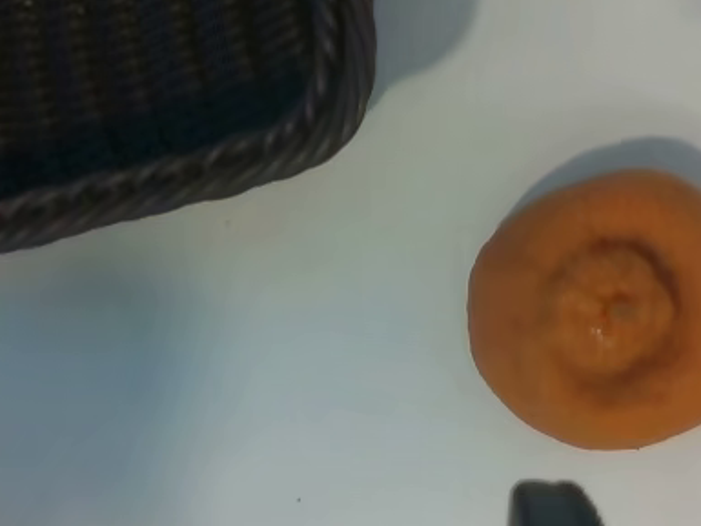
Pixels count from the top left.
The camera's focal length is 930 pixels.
point (68, 33)/point (672, 397) closer to camera: point (672, 397)
3D distance between point (390, 492) and point (672, 397) (cm): 12
viewer distance to point (386, 22) (cm): 38
measured depth of point (390, 492) (cm): 37
sensor-to-point (19, 171) distance (cm): 37
point (379, 483) or point (632, 381) farther away: point (379, 483)
range point (19, 171) to point (379, 483) (cm): 19
